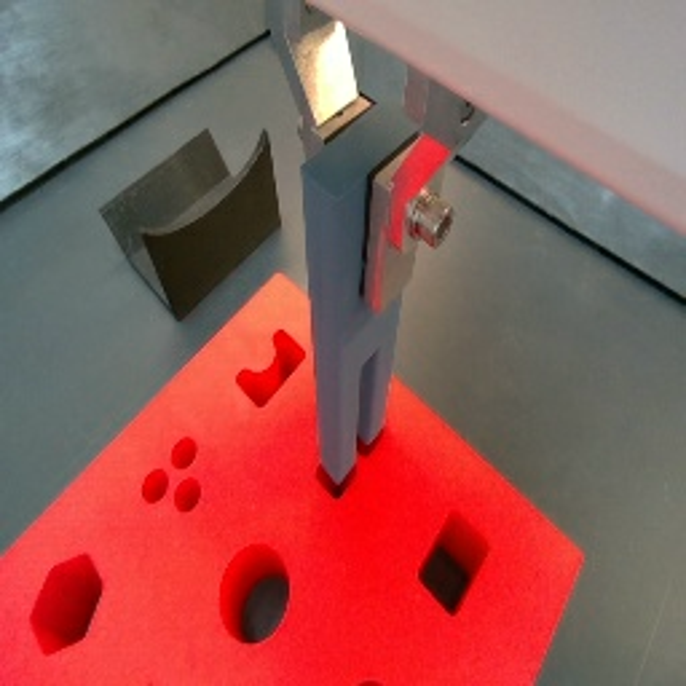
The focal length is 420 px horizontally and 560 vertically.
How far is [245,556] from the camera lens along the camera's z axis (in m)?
0.223

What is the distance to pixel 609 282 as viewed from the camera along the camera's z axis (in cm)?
35.3

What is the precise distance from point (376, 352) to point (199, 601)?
130mm

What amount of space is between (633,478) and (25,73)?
608 mm

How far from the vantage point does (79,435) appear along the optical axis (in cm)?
31.0

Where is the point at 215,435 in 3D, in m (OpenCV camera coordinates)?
(-0.071, 0.040, 0.249)

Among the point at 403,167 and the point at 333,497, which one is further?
the point at 333,497

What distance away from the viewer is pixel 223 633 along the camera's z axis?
202mm

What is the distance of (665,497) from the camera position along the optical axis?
27.3 cm

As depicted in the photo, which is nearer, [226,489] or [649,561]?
[226,489]

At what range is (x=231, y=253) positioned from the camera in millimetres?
368

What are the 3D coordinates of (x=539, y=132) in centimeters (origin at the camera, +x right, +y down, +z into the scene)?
(3.5, -2.8, 7.1)

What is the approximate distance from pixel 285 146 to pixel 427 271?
19.9 cm

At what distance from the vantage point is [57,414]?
31.9 cm

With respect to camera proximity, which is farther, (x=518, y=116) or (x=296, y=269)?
(x=296, y=269)

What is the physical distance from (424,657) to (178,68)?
0.535m

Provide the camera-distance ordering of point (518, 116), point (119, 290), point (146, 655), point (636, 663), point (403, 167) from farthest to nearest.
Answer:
1. point (119, 290)
2. point (636, 663)
3. point (146, 655)
4. point (403, 167)
5. point (518, 116)

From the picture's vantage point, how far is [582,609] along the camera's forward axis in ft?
0.805

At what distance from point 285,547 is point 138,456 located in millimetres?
98

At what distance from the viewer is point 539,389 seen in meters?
0.311

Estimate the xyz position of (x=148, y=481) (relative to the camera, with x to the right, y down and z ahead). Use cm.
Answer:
(-10.7, 5.8, 24.1)

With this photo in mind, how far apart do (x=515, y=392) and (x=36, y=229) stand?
45.9 centimetres

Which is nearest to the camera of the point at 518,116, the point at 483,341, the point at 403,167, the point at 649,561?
the point at 518,116
